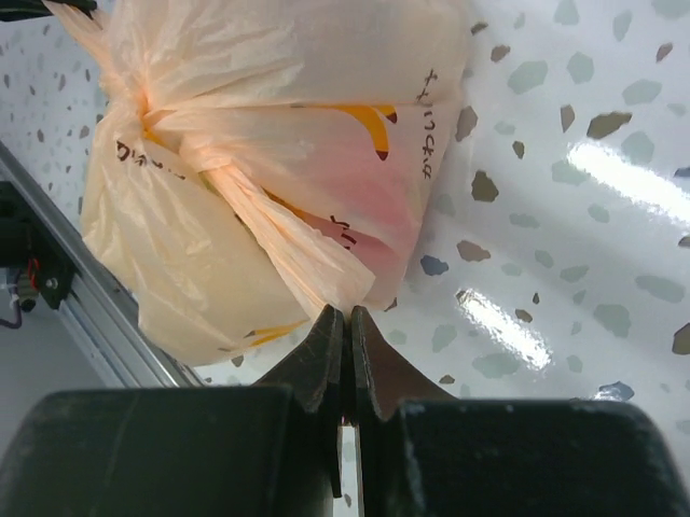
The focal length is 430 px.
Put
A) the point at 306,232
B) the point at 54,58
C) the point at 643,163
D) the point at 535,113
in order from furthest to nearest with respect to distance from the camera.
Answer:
the point at 54,58 > the point at 535,113 > the point at 643,163 > the point at 306,232

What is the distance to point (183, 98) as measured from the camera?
0.550 feet

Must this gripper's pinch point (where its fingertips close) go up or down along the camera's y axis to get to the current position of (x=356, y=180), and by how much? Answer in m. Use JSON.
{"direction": "up", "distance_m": 0.056}

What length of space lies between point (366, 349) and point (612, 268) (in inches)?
7.05

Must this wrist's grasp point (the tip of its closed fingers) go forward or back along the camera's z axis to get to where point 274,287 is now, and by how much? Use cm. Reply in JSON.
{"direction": "forward", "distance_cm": 3.7}

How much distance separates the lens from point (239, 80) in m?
0.167

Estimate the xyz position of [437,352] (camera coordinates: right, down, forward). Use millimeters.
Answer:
(54, 56, 273)

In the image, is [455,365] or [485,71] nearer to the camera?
[485,71]

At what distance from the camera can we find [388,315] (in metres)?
0.289

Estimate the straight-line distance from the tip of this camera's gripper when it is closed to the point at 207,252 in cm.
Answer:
6.8

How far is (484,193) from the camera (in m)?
0.251

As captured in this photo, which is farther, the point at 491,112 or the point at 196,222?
the point at 491,112

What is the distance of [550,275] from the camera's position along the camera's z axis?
0.236 meters

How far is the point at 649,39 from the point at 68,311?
597mm

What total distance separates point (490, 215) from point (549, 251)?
0.127ft

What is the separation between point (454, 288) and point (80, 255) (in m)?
0.441

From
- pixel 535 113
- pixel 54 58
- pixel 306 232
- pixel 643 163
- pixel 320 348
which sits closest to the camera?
pixel 320 348

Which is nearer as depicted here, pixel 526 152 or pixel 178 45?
pixel 178 45

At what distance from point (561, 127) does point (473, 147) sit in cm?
4.8

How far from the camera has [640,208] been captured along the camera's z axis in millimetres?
212

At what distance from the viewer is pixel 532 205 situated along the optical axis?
23.8 centimetres

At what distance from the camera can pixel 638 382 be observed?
0.714 feet

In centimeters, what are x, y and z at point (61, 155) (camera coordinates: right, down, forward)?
(-34.6, -13.0, 49.7)

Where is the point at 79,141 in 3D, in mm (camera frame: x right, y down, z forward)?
(-311, -140, 475)

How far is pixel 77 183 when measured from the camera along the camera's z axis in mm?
483

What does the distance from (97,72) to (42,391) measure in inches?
16.43

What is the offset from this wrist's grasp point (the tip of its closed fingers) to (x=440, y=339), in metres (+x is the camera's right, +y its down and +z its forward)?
(0.057, 0.030, 0.122)
